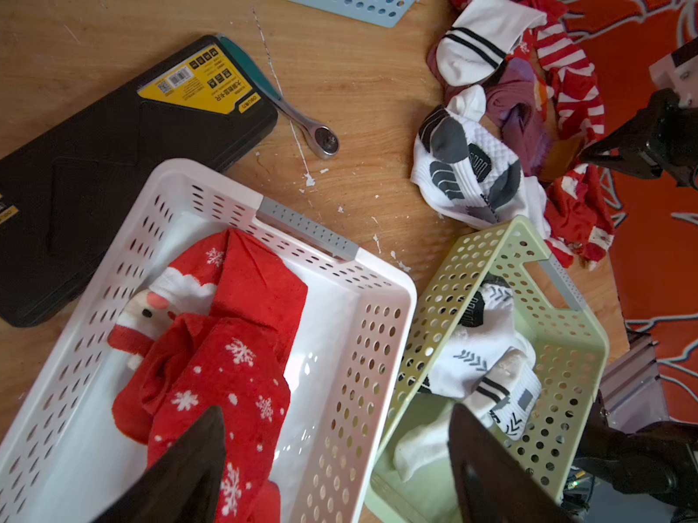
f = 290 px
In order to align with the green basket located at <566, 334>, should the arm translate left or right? right
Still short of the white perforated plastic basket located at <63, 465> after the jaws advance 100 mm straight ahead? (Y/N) N
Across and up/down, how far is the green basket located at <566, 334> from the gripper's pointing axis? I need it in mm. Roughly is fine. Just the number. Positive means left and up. (-300, -172)
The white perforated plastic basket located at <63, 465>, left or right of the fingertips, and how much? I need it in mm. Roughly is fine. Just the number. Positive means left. +191
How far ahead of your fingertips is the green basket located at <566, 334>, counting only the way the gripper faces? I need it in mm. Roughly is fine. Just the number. 231
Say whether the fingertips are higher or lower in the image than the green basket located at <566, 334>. lower
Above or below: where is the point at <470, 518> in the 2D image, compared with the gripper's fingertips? below
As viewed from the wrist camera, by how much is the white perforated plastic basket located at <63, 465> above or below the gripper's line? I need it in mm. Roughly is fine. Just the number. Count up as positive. -130
